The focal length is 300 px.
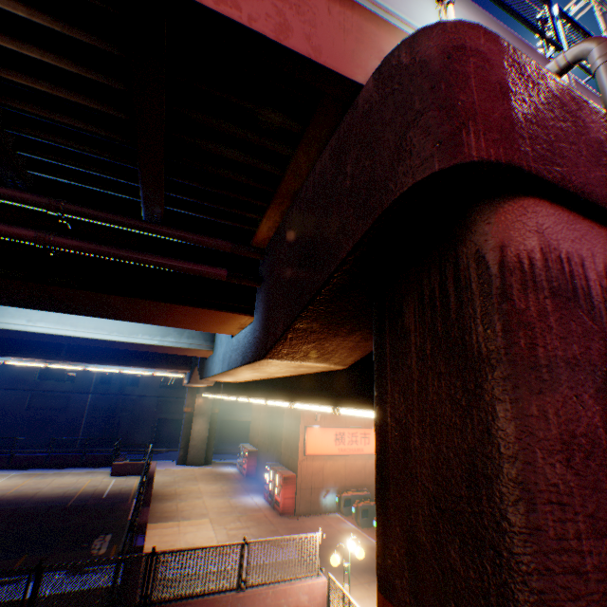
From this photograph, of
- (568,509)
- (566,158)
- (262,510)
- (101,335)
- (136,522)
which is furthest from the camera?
(262,510)

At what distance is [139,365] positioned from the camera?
1903 centimetres

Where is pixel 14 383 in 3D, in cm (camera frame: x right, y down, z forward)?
(-3081, 855, 3238)

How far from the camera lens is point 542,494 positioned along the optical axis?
1570 millimetres

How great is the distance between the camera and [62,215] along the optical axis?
4.66 metres

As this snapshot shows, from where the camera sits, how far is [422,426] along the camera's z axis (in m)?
2.21

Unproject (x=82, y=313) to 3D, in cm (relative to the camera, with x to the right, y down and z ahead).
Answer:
(-438, 20, 600)

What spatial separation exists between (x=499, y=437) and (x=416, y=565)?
1126mm

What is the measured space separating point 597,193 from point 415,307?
1.61 metres

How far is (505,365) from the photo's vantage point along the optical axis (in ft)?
5.87

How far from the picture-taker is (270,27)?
2.58m

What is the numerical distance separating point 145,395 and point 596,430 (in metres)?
42.2

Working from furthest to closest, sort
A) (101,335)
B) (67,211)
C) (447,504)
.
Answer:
(101,335) > (67,211) > (447,504)

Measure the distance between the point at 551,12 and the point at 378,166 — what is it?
5.85m

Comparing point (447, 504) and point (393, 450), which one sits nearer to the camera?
point (447, 504)

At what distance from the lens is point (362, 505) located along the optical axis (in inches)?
642

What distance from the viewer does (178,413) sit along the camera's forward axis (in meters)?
38.2

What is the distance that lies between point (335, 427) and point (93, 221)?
1794 centimetres

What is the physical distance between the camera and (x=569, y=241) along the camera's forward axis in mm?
2143

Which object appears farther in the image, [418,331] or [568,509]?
[418,331]

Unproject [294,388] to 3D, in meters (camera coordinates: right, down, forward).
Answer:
(-0.21, 1.94, 6.95)

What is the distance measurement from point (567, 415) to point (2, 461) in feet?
112

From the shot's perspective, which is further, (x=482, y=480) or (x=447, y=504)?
(x=447, y=504)
